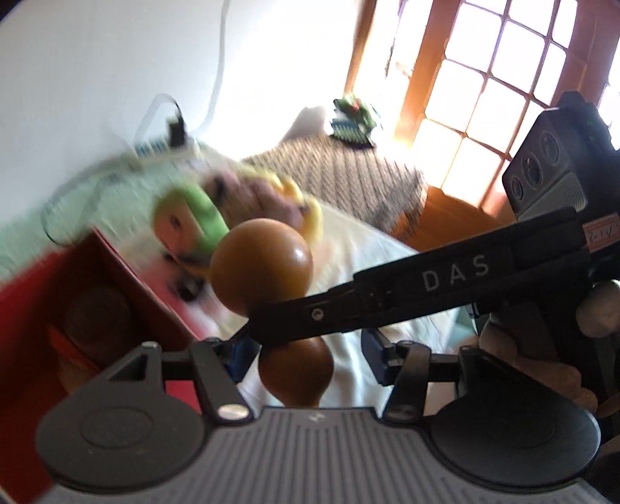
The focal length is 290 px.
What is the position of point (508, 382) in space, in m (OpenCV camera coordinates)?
(0.054, 0.036, 0.064)

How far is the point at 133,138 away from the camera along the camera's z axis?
577 millimetres

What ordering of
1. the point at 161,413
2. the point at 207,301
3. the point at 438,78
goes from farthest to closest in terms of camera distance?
the point at 438,78 > the point at 207,301 > the point at 161,413

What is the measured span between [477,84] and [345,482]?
60.63 inches

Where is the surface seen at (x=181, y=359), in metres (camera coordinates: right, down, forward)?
(-0.047, 0.035, 0.086)

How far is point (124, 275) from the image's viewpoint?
0.244m

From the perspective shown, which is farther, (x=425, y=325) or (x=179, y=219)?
(x=425, y=325)

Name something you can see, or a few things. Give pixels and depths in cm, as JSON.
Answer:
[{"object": "pale cloth", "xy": [368, 252], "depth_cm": 46.9}, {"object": "open red cardboard box", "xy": [128, 294], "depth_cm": 25.8}]

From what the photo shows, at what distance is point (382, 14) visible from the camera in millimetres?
1043

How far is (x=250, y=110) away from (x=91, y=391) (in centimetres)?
101.5

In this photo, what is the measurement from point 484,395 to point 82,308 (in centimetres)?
36.2

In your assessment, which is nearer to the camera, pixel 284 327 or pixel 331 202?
pixel 284 327

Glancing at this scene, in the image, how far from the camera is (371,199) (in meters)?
0.879

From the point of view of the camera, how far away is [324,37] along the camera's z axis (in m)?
0.951

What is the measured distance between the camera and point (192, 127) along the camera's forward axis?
726mm

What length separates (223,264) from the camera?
4.94 inches

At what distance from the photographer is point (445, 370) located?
8.8cm

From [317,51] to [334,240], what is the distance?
96.7cm
